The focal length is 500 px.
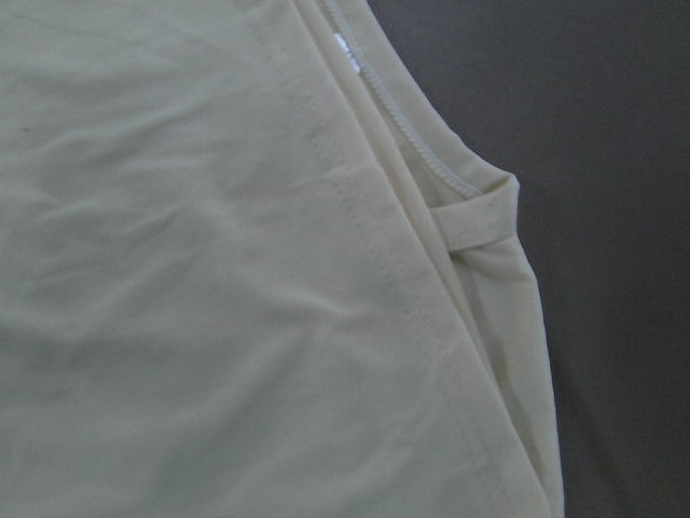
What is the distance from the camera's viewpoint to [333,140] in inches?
7.71

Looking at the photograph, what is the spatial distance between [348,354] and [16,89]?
0.17 meters

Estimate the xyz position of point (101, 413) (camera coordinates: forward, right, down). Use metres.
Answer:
(0.190, -0.093, 0.060)

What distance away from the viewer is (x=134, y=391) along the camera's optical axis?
0.626 ft

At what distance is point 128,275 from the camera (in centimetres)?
19.5

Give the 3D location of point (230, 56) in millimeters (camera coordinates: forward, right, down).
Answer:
(199, -46, -80)

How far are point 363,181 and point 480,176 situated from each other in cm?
4.6

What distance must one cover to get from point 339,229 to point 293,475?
94 mm

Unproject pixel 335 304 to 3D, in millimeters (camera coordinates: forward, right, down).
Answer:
(191, -4, 18)

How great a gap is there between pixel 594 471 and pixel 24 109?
0.858ft

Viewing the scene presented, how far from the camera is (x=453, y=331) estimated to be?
0.18m

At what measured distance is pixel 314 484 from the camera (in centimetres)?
18.4

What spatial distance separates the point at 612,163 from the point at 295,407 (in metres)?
0.15

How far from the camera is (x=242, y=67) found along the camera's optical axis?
19.9cm

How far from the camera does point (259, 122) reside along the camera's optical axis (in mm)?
198

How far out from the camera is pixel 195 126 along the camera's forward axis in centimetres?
19.9

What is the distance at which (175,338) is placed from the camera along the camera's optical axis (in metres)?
0.19

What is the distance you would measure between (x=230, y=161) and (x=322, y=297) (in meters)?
0.07
